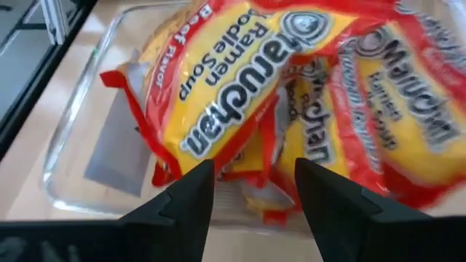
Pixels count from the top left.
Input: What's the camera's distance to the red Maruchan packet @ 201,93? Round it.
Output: 0.12 m
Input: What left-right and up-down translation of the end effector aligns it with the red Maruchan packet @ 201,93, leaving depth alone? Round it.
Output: 0.03 m left / 0.03 m up
